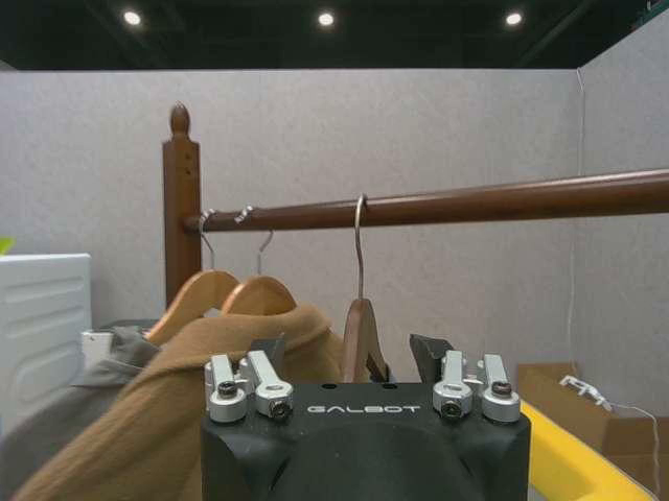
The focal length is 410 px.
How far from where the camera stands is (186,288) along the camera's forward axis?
44.5 centimetres

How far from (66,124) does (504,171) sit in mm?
2060

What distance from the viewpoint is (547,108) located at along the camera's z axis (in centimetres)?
193.4

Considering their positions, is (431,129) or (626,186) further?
(431,129)

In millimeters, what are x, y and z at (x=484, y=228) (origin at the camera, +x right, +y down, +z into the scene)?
(725, -123, 1927)

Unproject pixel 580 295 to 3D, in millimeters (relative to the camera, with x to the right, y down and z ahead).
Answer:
(1153, 194, 1879)

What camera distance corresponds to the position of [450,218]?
11.62 inches

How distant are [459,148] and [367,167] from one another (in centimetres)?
44.5

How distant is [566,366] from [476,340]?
425 mm

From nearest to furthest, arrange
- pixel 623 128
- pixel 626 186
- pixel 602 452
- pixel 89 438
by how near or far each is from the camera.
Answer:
pixel 626 186, pixel 89 438, pixel 602 452, pixel 623 128

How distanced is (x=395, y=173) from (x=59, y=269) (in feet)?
4.791

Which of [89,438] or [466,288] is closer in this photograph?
[89,438]

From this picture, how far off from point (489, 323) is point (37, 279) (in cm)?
188.8

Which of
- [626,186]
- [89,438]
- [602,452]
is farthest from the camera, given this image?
[602,452]

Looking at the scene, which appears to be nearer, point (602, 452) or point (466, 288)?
point (602, 452)

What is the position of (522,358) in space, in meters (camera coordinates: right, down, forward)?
(0.917, 0.502, 1.953)

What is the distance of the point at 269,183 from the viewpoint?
6.234ft

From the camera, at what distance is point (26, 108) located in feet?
6.139

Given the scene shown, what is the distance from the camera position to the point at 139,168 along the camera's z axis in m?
1.882

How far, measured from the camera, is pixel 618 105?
1.698m

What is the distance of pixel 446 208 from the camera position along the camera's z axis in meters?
0.291

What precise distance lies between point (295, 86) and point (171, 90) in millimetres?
571

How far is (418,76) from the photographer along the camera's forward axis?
1880 millimetres
